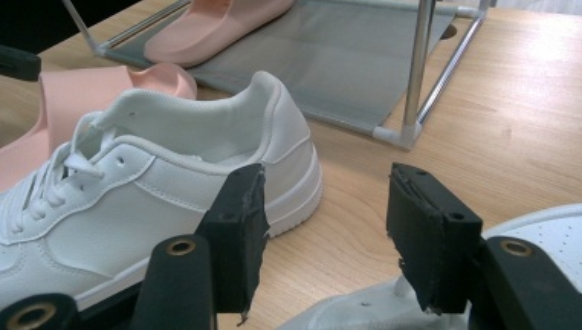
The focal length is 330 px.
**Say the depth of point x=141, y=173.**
0.181 m.

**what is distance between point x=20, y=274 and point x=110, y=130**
0.098 m.

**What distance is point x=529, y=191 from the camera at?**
0.238 m.

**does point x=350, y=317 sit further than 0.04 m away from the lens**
Yes.

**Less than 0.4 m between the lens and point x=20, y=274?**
Yes.

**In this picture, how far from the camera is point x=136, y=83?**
0.361 m.

